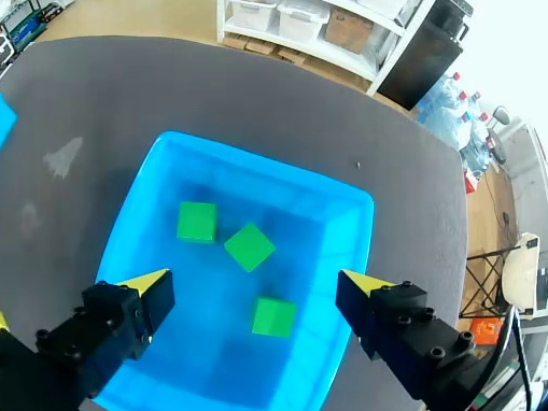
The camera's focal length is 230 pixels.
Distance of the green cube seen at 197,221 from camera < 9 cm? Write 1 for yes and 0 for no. 0
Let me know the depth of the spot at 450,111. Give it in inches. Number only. 35.8
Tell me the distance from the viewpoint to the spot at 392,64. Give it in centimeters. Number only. 100.5
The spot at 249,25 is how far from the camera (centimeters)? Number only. 107.8
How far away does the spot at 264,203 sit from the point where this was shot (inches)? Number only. 8.2
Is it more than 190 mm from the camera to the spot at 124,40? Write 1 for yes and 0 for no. 1
